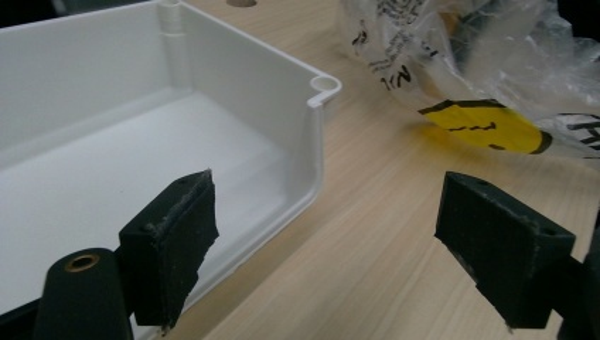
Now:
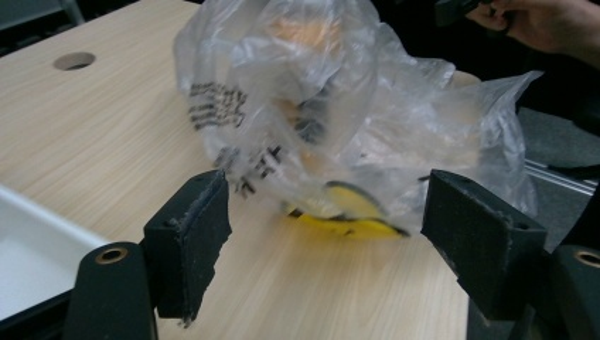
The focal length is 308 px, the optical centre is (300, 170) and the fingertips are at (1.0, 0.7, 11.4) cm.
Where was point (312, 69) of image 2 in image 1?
out of view
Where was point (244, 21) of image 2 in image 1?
out of view
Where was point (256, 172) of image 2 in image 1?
[418, 62]
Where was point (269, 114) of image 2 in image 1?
[435, 21]
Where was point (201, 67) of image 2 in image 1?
out of view
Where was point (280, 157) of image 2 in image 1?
[441, 56]
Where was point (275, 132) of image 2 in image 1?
[435, 39]
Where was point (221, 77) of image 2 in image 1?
out of view
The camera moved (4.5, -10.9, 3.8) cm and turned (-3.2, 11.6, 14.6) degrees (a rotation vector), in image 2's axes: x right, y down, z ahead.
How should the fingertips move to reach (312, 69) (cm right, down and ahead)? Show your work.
Same point in image 1: out of view, so can't triangulate
Estimated depth ≈ 19.9 cm
Right of the camera = (x − centre x) × depth ÷ focal length = (312 − 300) × 19.9 ÷ 308 = 0.8 cm
Down from the camera = (y − centre y) × depth ÷ focal length = (69 − 170) × 19.9 ÷ 308 = -6.5 cm
Offset = (right, down, depth) − fingertips = (0.8, -6.5, 19.9) − (1.0, 0.7, 11.4) = (-0.2, -7.2, 8.5) cm
Would the fingertips close on that exact spot? no
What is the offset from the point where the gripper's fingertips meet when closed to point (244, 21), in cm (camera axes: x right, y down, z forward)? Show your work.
Same point in image 1: out of view, so can't triangulate
Estimated depth ≈ 21.2 cm
Right of the camera = (x − centre x) × depth ÷ focal length = (244 − 300) × 21.2 ÷ 308 = -3.9 cm
Down from the camera = (y − centre y) × depth ÷ focal length = (21 − 170) × 21.2 ÷ 308 = -10.3 cm
Offset = (right, down, depth) − fingertips = (-3.9, -10.3, 21.2) − (1.0, 0.7, 11.4) = (-4.9, -11.0, 9.8) cm
Would the fingertips close on that exact spot? no
